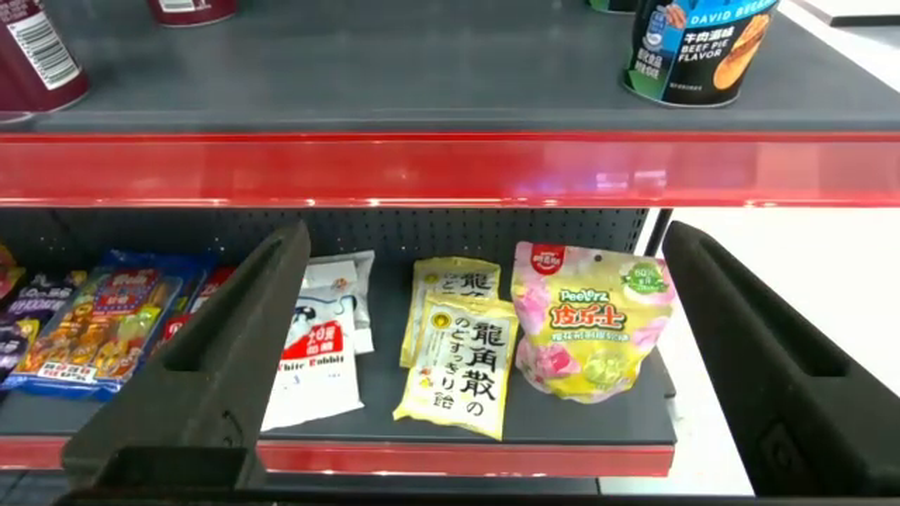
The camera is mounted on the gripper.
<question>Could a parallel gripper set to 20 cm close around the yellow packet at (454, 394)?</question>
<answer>Yes.</answer>
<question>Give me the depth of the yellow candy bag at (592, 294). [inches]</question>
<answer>19.5 in.</answer>
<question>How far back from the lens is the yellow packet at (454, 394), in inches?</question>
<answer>22.1 in.</answer>
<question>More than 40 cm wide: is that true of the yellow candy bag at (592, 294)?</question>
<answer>No.</answer>
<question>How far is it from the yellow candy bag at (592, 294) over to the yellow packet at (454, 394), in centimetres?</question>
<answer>20.6 cm.</answer>
